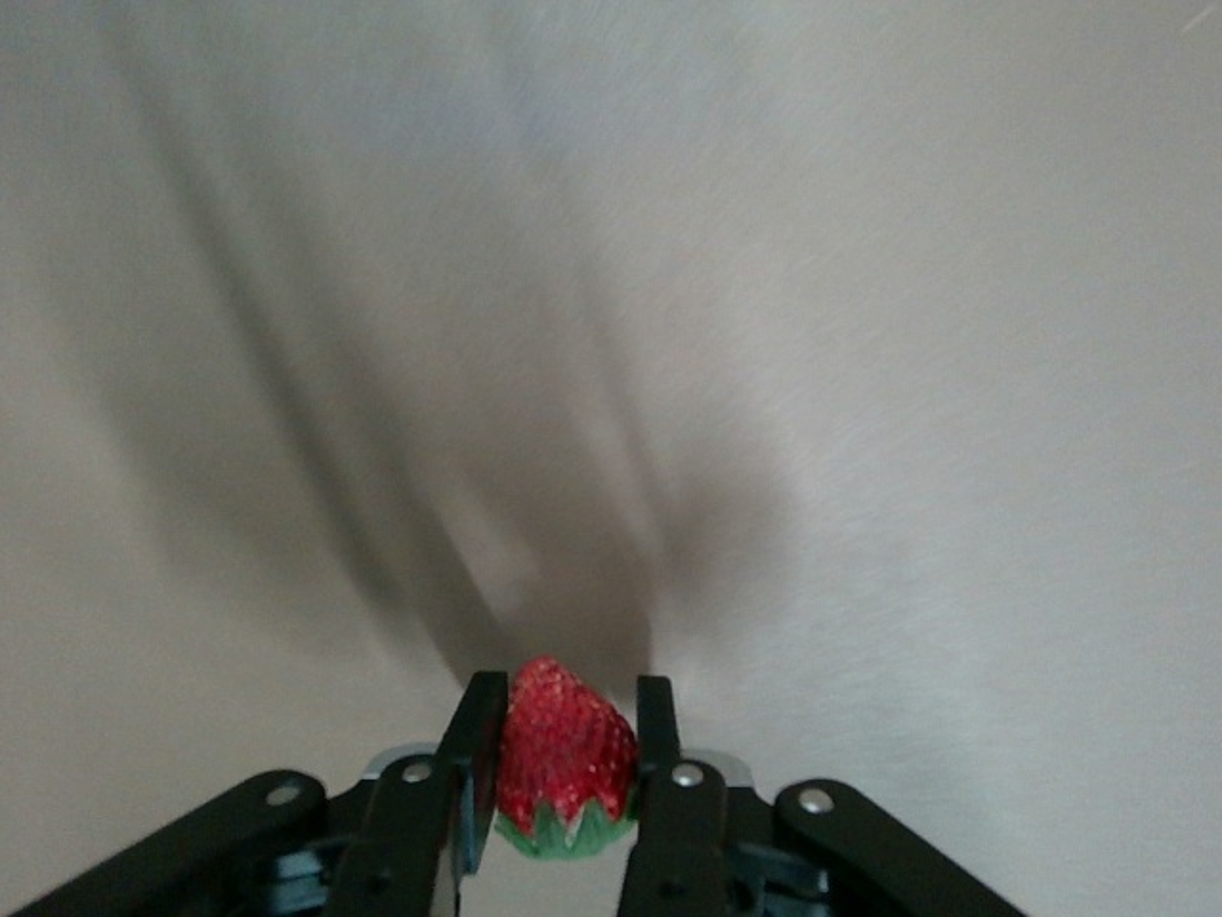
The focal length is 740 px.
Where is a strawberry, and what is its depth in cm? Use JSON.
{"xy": [566, 772], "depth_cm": 12.5}
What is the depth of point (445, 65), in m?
0.13
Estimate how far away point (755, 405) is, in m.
0.15
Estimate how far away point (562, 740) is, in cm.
12.9
